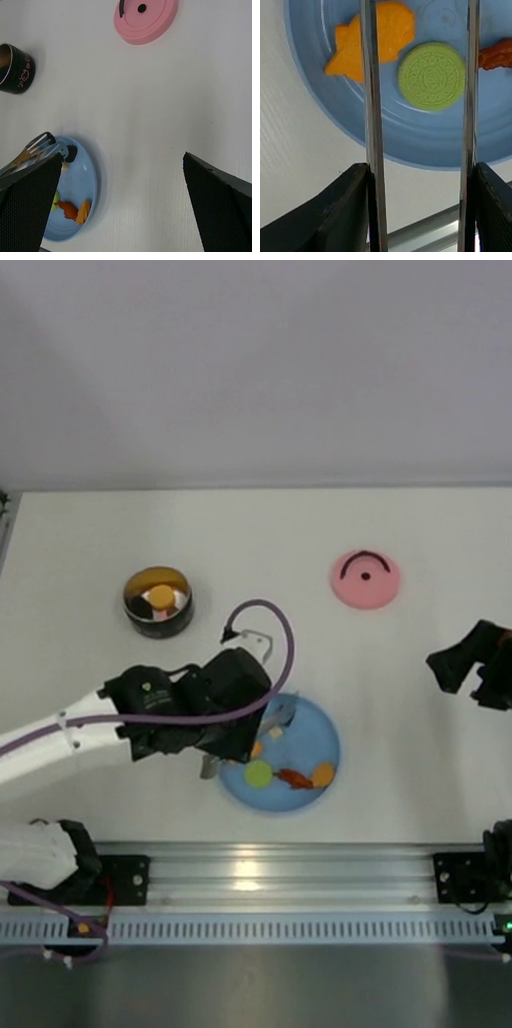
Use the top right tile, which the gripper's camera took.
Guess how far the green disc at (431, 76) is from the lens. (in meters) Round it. 0.26 meters
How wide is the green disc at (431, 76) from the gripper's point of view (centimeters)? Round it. 4 centimeters
